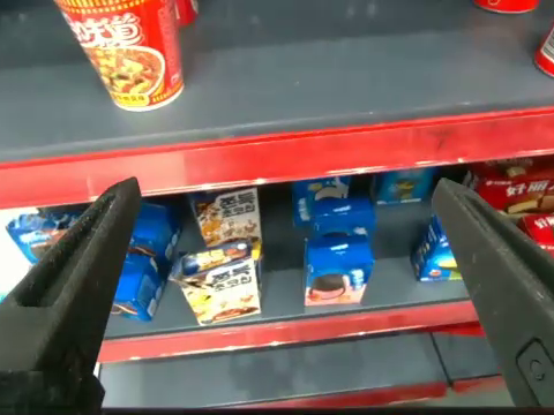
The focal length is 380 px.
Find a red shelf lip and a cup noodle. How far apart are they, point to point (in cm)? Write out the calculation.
Red shelf lip: pixel (269, 145), depth: about 30.6 cm
Cup noodle: pixel (125, 52), depth: about 27.7 cm
Gap across the image: about 12.5 cm
Depth gap = 30.6 - 27.7 = 2.9 cm
Distance = sqrt(gap across the image^2 + depth gap^2) = sqrt(12.5^2 + 2.9^2) = 12.8 cm
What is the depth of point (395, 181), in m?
0.733
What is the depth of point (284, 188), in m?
0.819
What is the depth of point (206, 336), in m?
0.661
